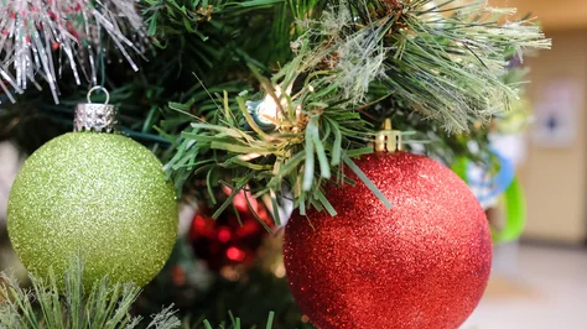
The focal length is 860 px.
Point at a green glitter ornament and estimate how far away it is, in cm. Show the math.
Position in the image: (93, 204)
Edges: (27, 160), (169, 255)
Span in pixels = sqrt((169 - 27)**2 + (255 - 160)**2) = 171 px
Physical span ~ 6.5 cm
Depth = focal length * physical span / span in pixels = 860 * 6.5 / 171 = 32.7 cm
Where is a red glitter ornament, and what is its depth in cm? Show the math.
Position in the image: (390, 257)
Edges: (304, 309), (477, 203)
Span in pixels = sqrt((477 - 304)**2 + (309 - 203)**2) = 203 px
Physical span ~ 8.0 cm
Depth = focal length * physical span / span in pixels = 860 * 8.0 / 203 = 33.9 cm
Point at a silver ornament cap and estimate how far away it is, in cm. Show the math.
Position in the image: (95, 115)
Edges: (73, 123), (115, 108)
Span in pixels = sqrt((115 - 73)**2 + (123 - 108)**2) = 45 px
Physical span ~ 1.8 cm
Depth = focal length * physical span / span in pixels = 860 * 1.8 / 45 = 34.4 cm
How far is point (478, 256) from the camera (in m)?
0.343
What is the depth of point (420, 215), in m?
0.331
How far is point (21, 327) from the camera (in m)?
0.313
